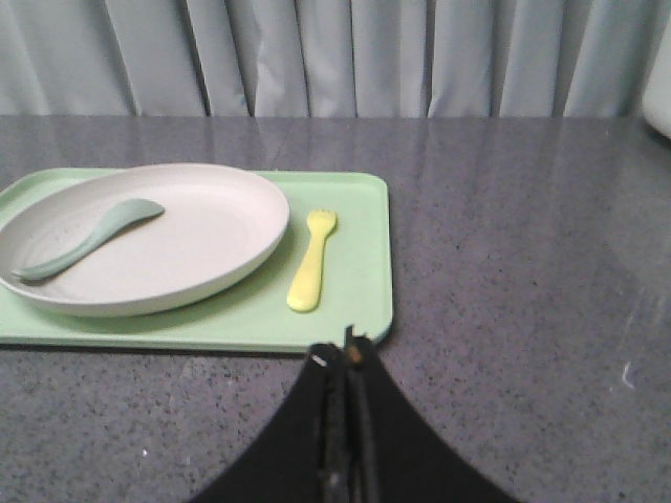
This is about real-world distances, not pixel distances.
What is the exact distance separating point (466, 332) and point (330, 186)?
0.805ft

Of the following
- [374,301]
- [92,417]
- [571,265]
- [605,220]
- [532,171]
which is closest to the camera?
[92,417]

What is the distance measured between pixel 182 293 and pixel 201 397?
7.0 centimetres

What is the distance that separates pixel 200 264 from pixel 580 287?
0.288 m

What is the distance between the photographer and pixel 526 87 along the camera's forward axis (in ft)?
2.343

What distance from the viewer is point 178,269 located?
405 millimetres

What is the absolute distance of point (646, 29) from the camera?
26.23 inches

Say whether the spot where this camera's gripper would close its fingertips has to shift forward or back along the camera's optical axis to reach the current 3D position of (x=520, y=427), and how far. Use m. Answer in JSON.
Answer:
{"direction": "forward", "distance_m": 0.160}

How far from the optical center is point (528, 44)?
68.3 centimetres

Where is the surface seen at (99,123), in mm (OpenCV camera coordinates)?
(-331, -165, 740)

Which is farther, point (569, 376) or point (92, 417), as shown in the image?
point (569, 376)

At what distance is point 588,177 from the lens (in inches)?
21.63

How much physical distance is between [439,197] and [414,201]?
0.027 meters

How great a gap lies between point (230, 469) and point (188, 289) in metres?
0.277

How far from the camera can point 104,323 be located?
350mm

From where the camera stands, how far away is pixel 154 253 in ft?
1.398

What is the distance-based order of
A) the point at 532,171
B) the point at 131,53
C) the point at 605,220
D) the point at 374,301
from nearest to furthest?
the point at 374,301 → the point at 605,220 → the point at 532,171 → the point at 131,53

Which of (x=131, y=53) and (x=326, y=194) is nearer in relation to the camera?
(x=326, y=194)

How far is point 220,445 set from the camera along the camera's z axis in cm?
26.8

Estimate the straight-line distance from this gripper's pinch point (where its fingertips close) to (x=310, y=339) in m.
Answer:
0.221

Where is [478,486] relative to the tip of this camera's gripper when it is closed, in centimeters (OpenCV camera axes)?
(1.5, -0.2, -5.3)

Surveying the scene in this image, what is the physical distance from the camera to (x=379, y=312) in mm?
355

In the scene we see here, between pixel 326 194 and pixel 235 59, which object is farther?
pixel 235 59

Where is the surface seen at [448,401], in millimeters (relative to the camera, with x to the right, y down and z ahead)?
(65, 91, 291)

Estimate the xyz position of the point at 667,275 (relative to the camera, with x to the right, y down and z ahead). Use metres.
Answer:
(0.253, 0.027, 0.392)

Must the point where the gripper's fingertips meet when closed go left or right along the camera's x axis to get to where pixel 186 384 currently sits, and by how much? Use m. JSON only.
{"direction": "left", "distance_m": 0.089}

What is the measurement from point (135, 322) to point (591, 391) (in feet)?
0.943
